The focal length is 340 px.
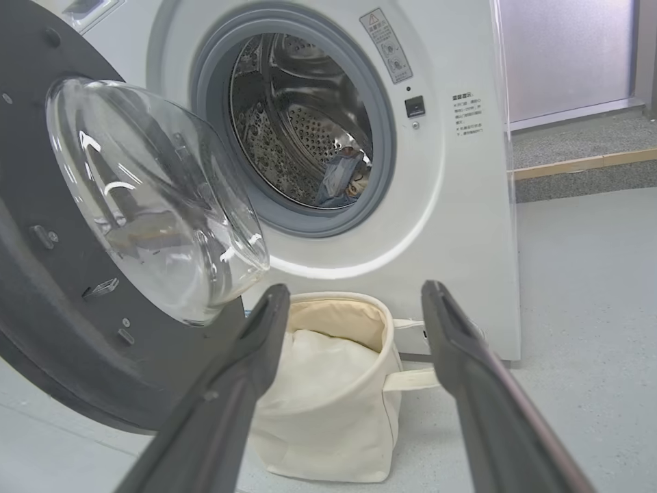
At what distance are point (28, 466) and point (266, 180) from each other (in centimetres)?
92.8

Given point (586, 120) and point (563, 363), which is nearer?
point (563, 363)

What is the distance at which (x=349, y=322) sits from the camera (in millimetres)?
646

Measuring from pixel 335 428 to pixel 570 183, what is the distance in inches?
38.75

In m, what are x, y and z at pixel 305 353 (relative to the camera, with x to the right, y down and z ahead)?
(-0.044, 0.210, 0.667)

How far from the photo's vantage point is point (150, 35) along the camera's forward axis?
0.49 meters

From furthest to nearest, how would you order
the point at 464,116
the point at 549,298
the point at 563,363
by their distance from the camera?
the point at 549,298 > the point at 563,363 > the point at 464,116

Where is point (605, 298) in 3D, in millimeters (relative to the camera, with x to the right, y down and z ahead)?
(569, 109, 645)

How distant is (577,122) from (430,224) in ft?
3.39

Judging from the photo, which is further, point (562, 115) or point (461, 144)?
point (562, 115)

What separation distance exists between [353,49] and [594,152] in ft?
2.95

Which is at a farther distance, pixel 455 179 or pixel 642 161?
pixel 642 161

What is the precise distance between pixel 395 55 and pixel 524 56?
99.0cm

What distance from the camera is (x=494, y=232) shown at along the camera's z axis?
45.5 cm

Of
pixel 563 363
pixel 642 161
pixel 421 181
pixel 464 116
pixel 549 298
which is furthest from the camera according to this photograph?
pixel 642 161

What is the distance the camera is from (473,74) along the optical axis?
1.184ft

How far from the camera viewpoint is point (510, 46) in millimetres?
1056

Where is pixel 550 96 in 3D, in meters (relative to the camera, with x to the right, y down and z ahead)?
(0.780, -0.528, 1.116)

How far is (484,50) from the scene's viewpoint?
0.34m

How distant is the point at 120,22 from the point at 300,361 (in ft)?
2.06

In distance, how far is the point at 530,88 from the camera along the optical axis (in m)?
1.13

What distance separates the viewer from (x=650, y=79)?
900mm

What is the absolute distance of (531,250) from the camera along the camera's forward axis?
0.85 meters
